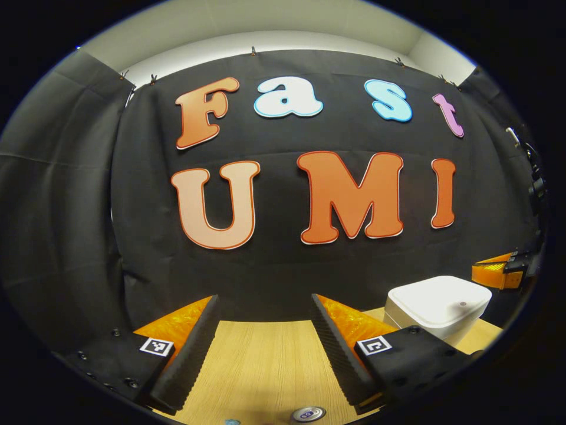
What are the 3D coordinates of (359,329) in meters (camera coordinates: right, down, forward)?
(0.048, 0.077, 0.085)

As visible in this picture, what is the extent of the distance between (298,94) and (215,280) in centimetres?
77.8

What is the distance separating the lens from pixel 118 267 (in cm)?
46.7

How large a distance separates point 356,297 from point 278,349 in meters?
0.33

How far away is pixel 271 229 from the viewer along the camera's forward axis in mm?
557

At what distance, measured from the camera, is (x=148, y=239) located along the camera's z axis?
0.55 m

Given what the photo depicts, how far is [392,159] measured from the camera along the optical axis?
0.53 metres

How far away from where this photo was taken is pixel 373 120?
530mm

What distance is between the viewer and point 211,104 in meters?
0.55

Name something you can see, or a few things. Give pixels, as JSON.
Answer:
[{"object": "white garbage bin", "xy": [437, 306]}, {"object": "pop can", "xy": [308, 415]}]

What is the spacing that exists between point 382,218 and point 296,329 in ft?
1.68

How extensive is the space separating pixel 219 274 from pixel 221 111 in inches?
25.15

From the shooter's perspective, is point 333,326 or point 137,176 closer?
point 333,326

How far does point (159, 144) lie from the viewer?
589 millimetres

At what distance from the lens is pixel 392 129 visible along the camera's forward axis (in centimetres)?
52.9

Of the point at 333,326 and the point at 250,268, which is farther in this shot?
the point at 250,268

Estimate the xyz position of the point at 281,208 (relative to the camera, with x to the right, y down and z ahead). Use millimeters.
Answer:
(-4, -13, 552)
